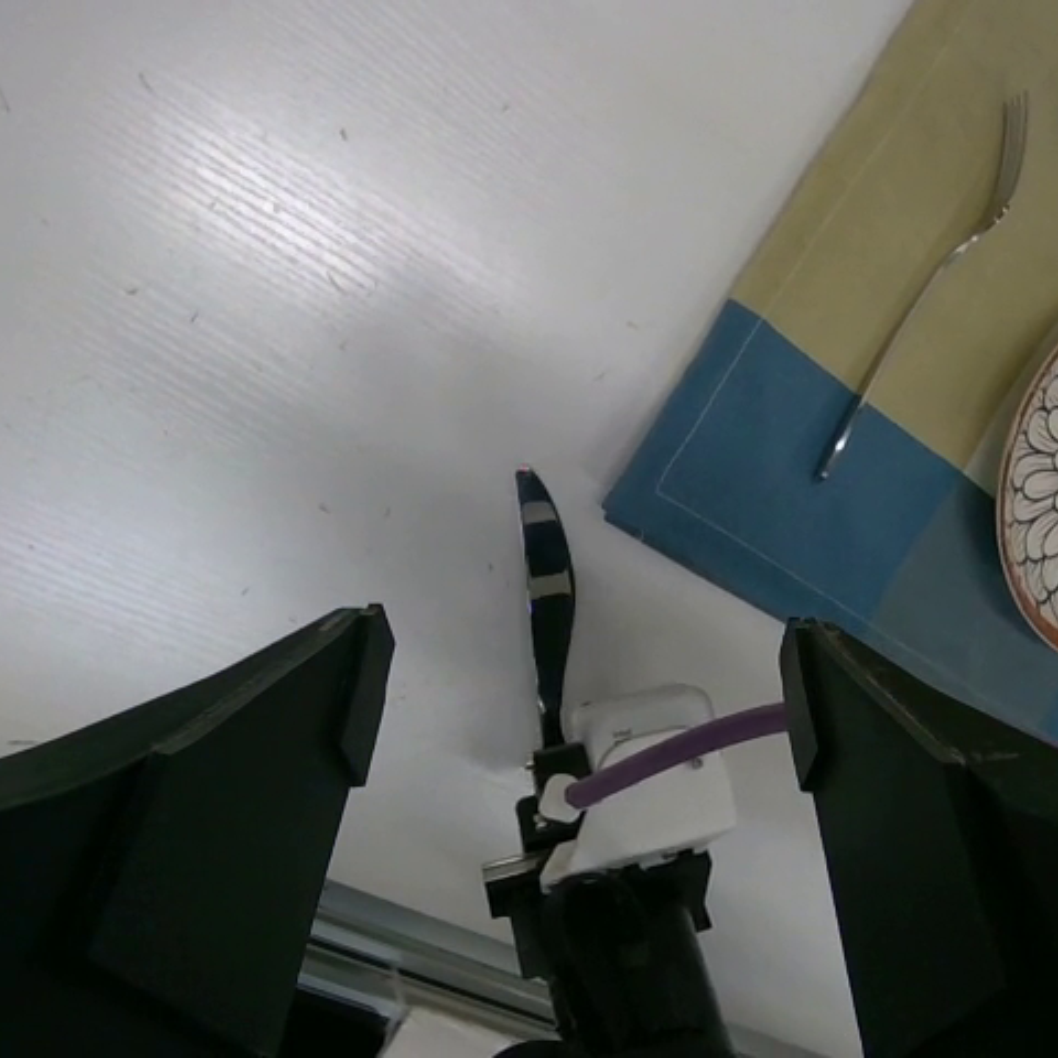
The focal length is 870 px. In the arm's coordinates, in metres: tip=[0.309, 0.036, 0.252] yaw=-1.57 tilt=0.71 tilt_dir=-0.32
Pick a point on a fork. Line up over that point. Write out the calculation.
Fork: pixel (1015, 115)
Where the gripper would land: (460, 458)
Offset right in the picture ≈ 0.254 m
Offset up in the picture ≈ 0.153 m
Picture right, in the arm's axes = (cos(yaw), sin(yaw)) = (cos(-1.57), sin(-1.57)) = (0.001, -1.000)
Picture up, in the arm's axes = (-sin(yaw), cos(yaw)) = (1.000, 0.001)
Move = offset right × picture right + offset up × picture up = 0.254 × (0.001, -1.000) + 0.153 × (1.000, 0.001) = (0.153, -0.254) m
Goal = tip + move = (0.309, 0.036) + (0.153, -0.254) = (0.462, -0.218) m
Distance to move = √(0.153² + (-0.254)²) = 0.297 m
Lined up before moving (within 0.02 m)? 0.297 ≥ 0.02, so no
